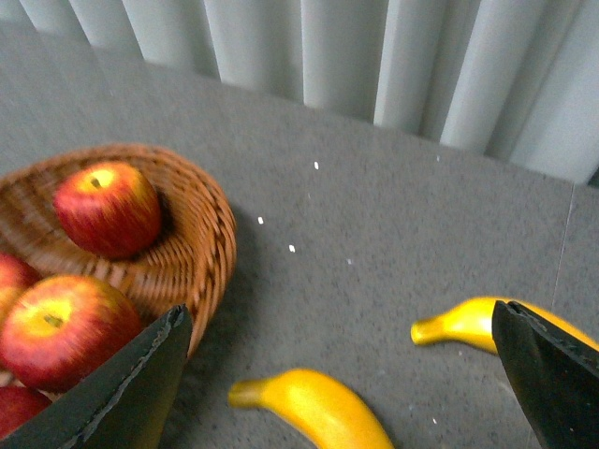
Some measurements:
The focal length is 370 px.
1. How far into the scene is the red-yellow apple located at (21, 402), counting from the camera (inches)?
About 8 inches from the camera.
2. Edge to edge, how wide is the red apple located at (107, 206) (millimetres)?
Around 71 millimetres across.
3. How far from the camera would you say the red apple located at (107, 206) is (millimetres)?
I'd say 271 millimetres.
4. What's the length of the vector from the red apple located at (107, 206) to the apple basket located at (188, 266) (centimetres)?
~8 centimetres
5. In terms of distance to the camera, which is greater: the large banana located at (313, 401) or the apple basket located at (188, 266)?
The apple basket.
